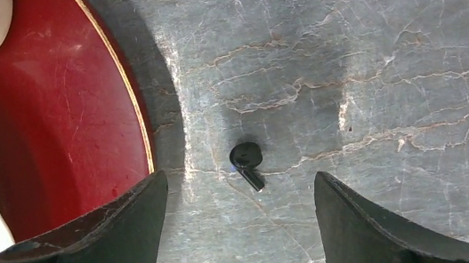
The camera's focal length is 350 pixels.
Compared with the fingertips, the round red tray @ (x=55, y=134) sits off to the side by 11 cm to the left.
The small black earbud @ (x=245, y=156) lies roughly 4 cm from the fingertips.
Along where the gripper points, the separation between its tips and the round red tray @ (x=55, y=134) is 5 cm.
